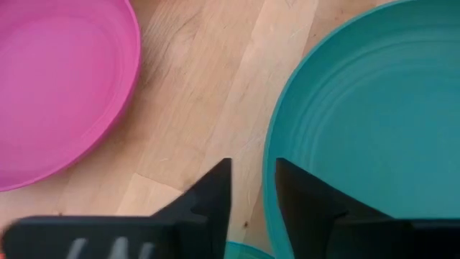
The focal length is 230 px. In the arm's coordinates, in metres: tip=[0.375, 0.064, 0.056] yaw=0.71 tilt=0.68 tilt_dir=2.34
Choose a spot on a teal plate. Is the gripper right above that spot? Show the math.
Teal plate: pixel (364, 123)
Going straight down, the gripper lands at: (250, 186)
Gap right in the picture ~ 0.083 m
Gap up in the picture ~ 0.042 m
Picture right, in the arm's axes = (cos(yaw), sin(yaw)) = (cos(0.71), sin(0.71)) = (0.758, 0.652)
Picture up, in the arm's axes = (-sin(yaw), cos(yaw)) = (-0.652, 0.758)
Move = gap right * picture right + gap up * picture up = 0.083 * (0.758, 0.652) + 0.042 * (-0.652, 0.758) = (0.036, 0.086) m
Target = tip + move = (0.375, 0.064) + (0.036, 0.086) = (0.411, 0.150) m
Distance to move = sqrt(0.036**2 + 0.086**2) = 0.093 m
Lined up (within 0.02 m)? 0.093 >= 0.02, so no
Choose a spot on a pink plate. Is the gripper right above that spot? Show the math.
Pink plate: pixel (70, 39)
Going straight down, the gripper lands at: (250, 186)
Gap right in the picture ~ -0.160 m
Gap up in the picture ~ 0.131 m
Picture right, in the arm's axes = (cos(yaw), sin(yaw)) = (cos(0.71), sin(0.71)) = (0.758, 0.652)
Picture up, in the arm's axes = (-sin(yaw), cos(yaw)) = (-0.652, 0.758)
Move = gap right * picture right + gap up * picture up = -0.160 * (0.758, 0.652) + 0.131 * (-0.652, 0.758) = (-0.207, -0.005) m
Target = tip + move = (0.375, 0.064) + (-0.207, -0.005) = (0.168, 0.059) m
Distance to move = sqrt((-0.207)**2 + (-0.005)**2) = 0.207 m
Lined up (within 0.02 m)? 0.207 >= 0.02, so no
